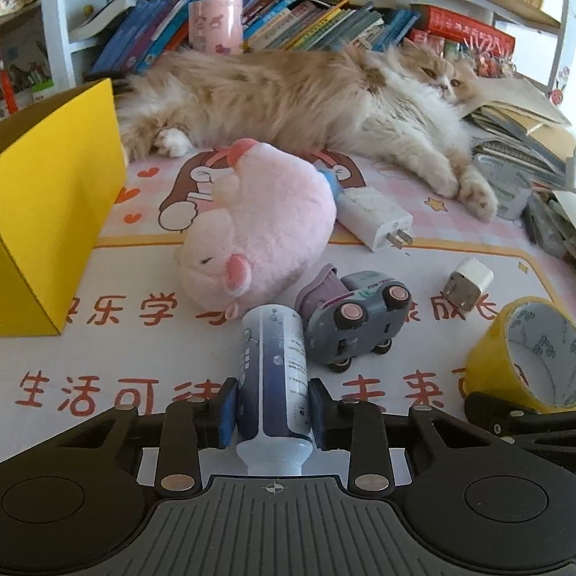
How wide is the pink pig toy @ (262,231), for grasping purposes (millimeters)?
72 millimeters.
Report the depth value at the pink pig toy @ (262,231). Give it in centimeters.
16.4 centimeters.
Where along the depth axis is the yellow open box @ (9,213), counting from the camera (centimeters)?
12.4 centimeters.
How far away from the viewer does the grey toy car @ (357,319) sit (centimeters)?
15.0 centimeters.
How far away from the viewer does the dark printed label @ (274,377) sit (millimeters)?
127 millimeters.
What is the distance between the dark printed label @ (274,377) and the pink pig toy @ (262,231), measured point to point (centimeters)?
7.6 centimeters.
